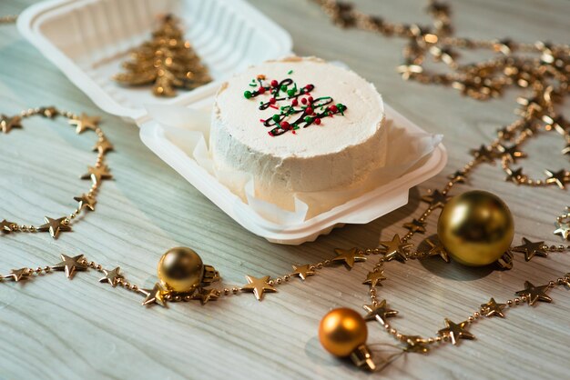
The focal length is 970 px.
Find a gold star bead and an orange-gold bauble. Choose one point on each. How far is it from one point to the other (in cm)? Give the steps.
Gold star bead: pixel (259, 286), depth ≈ 54.4 cm
Orange-gold bauble: pixel (342, 332), depth ≈ 50.2 cm
Difference across the image ≈ 4.8 cm
Depth difference = 54.4 - 50.2 = 4.2 cm
Distance = sqrt(difference across the image^2 + depth difference^2) = sqrt(4.8^2 + 4.2^2) = 6.4 cm
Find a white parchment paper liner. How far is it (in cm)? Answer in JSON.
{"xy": [305, 203], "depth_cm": 55.1}
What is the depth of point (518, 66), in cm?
71.9
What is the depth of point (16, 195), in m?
0.59
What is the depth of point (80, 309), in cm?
52.9
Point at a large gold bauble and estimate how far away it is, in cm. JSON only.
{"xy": [475, 228], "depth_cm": 53.8}
